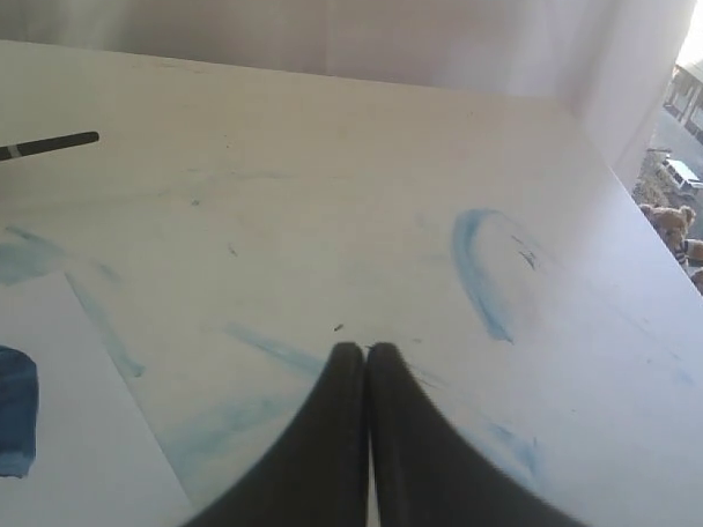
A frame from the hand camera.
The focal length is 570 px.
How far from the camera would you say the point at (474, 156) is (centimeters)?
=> 57.9 centimeters.
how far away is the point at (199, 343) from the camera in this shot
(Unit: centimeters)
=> 34.1 centimeters.
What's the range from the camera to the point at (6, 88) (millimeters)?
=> 585 millimeters.
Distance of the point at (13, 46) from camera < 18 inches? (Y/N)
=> N.
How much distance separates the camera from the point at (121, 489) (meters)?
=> 0.268 meters.
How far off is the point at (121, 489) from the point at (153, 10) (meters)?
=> 0.659 meters.
